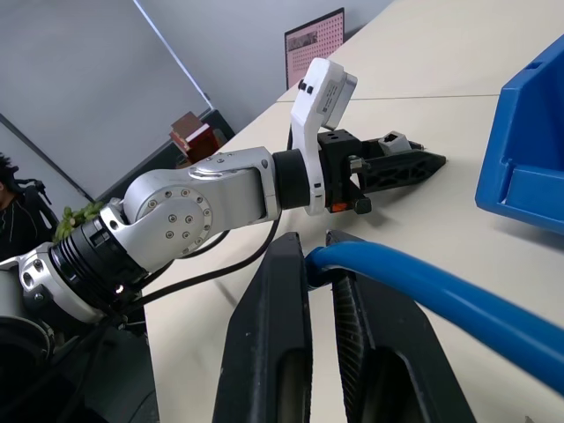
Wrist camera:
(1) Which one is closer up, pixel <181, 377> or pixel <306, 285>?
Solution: Pixel <306, 285>
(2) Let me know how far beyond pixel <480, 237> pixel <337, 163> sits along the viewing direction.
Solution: 5.2 cm
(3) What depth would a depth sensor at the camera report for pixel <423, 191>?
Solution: 27.3 cm
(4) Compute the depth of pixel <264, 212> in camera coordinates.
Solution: 27.6 cm
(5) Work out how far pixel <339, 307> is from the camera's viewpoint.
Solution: 7.6 cm
